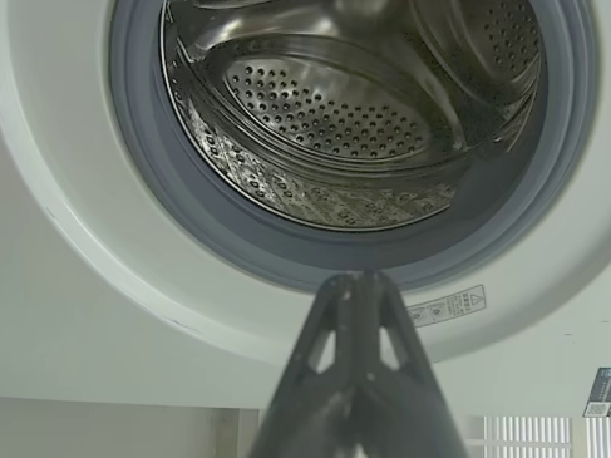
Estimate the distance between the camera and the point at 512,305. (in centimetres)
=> Around 51.5 cm
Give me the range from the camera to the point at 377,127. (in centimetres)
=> Around 81.7 cm
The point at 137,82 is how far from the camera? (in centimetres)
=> Around 46.3 cm
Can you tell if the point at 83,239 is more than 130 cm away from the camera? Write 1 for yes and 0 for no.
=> 0
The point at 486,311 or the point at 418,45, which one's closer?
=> The point at 486,311
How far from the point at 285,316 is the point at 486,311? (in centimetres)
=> Around 17.8 cm
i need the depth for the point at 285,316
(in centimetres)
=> Around 55.7 cm
